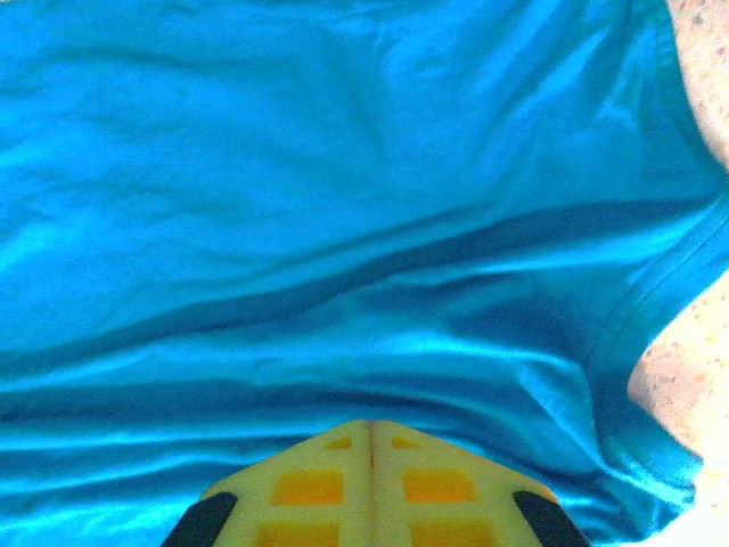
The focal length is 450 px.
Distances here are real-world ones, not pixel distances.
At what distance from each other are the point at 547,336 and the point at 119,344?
8.77 inches

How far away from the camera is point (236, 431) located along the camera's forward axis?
0.768 feet

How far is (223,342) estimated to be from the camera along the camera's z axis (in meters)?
0.223

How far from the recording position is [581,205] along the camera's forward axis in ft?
0.613

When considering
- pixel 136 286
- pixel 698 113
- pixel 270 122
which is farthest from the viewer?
pixel 136 286

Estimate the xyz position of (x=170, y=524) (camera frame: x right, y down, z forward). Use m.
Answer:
(-0.113, 0.143, 0.255)

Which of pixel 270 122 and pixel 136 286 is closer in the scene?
pixel 270 122

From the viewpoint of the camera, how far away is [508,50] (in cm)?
18.5

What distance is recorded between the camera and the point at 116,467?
0.255 metres

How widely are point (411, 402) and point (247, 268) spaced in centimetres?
10.5

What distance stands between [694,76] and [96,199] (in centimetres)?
28.5

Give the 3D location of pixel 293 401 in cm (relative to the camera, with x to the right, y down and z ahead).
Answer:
(-3.7, 6.3, 22.8)

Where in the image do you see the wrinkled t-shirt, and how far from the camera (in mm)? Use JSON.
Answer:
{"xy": [341, 194], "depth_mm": 210}

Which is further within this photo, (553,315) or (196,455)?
(196,455)

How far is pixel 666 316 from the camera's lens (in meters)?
0.185

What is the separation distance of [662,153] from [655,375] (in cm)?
9.4

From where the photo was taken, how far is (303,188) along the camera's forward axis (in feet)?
0.702

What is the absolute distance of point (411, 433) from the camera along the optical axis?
3.31 inches
